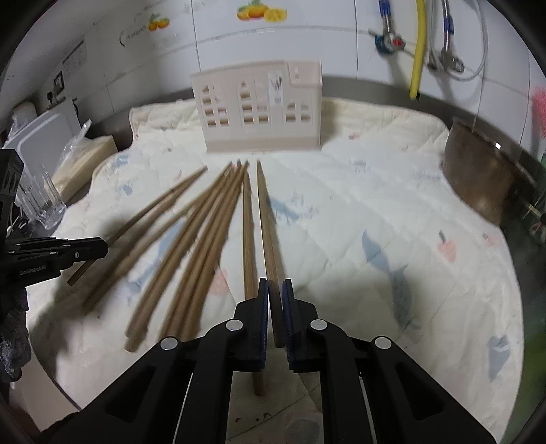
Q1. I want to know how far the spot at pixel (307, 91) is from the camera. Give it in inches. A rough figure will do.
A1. 9 inches

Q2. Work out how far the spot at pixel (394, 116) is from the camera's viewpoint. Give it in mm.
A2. 315 millimetres

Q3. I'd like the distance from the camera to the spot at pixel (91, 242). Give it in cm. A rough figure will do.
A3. 15 centimetres

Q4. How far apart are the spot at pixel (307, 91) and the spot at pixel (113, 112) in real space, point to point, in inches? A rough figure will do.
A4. 23 inches

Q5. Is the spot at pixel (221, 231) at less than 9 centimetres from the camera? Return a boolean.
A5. false

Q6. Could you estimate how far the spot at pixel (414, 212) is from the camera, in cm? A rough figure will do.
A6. 19 centimetres

